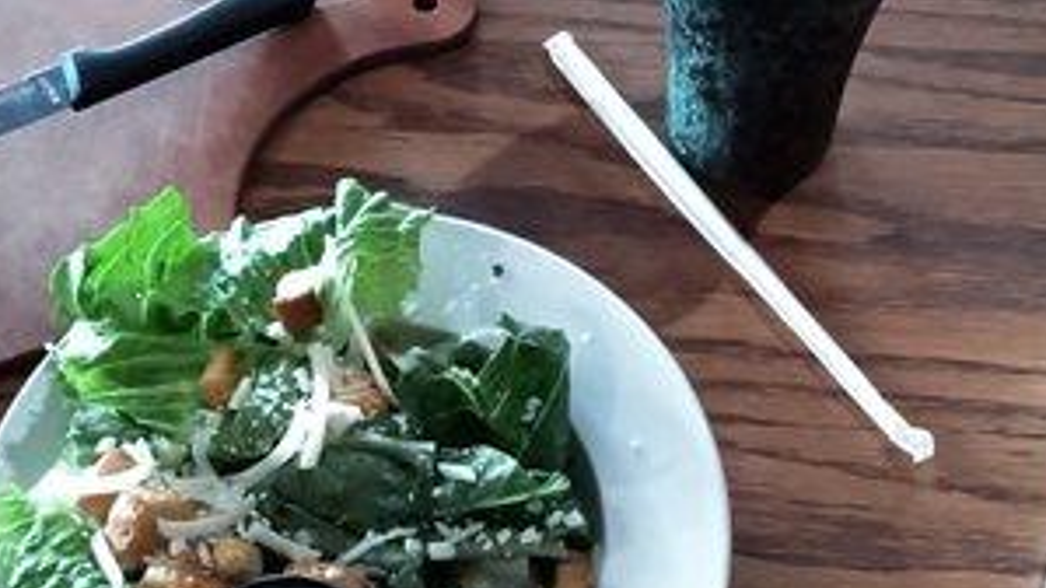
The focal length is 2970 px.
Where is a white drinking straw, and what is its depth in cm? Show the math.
Location: (729, 243)
Endpoints: (550, 40), (925, 460)
Span in the image = √((925 - 550)² + (460 - 40)²) = 563 px
Physical span ≈ 19.0 cm
Distance = focal length · physical span / span in the image = 2970 · 19.0 / 563 = 100.2 cm
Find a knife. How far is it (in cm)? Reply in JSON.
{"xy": [106, 68], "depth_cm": 101.7}
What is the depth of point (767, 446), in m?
0.955
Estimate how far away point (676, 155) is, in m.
1.018
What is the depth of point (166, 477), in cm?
90.7
